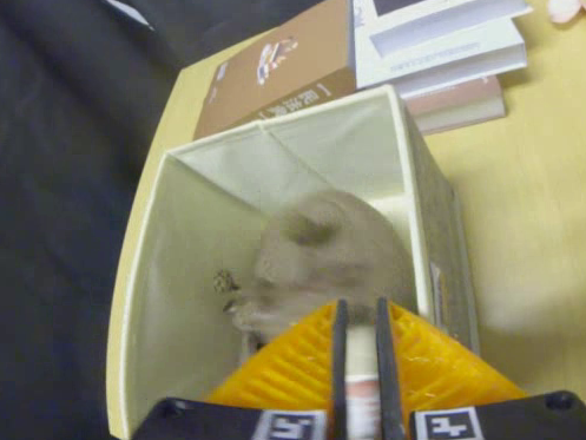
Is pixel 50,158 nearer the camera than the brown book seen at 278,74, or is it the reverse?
the brown book seen at 278,74
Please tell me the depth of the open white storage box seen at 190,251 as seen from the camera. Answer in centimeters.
30.4 centimeters
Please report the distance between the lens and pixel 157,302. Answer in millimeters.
267 millimeters
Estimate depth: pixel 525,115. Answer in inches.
12.5 inches
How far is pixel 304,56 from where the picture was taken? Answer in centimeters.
42.7 centimeters
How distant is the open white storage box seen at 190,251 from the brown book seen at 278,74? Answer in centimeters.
28.2 centimeters
